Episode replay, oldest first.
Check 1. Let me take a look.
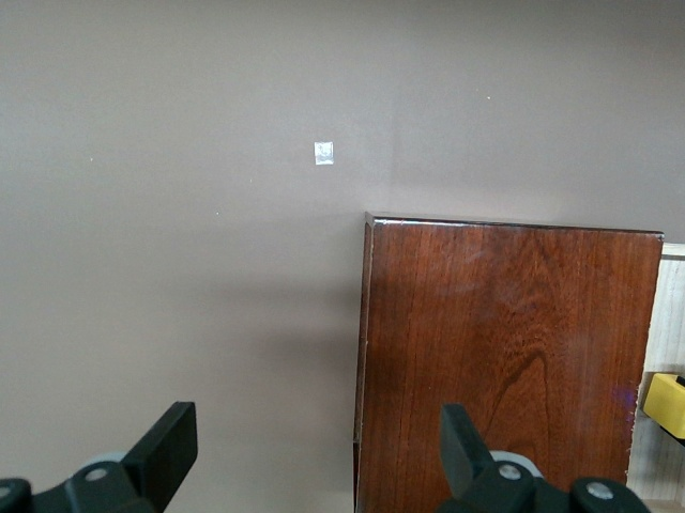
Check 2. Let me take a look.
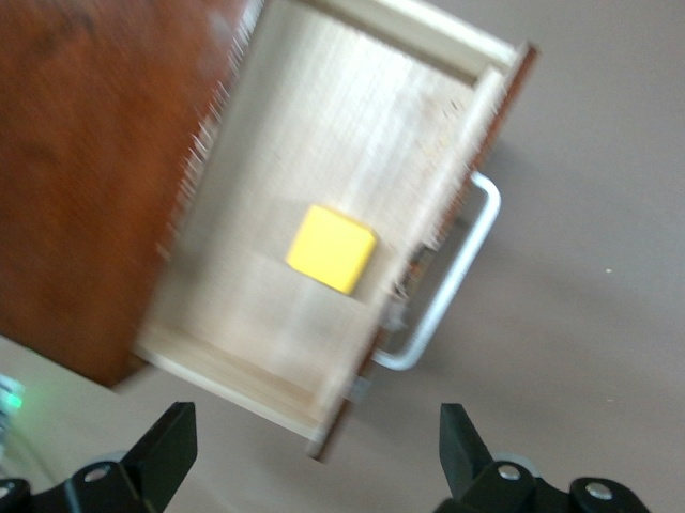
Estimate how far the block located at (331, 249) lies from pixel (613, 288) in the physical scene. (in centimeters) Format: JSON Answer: {"answer_cm": 33.0}
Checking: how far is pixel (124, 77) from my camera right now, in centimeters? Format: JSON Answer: {"answer_cm": 26.0}
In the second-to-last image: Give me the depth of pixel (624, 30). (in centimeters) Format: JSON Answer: {"answer_cm": 53.6}
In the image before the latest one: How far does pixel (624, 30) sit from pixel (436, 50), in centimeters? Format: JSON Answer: {"answer_cm": 24.6}
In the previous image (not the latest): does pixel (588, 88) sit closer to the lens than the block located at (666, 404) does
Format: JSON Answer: {"answer": false}
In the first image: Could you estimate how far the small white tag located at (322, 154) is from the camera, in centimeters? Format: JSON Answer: {"answer_cm": 55.7}
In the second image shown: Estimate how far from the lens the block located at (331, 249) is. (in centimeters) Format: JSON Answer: {"answer_cm": 30.3}
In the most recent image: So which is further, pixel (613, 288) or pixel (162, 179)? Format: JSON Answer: {"answer": "pixel (613, 288)"}
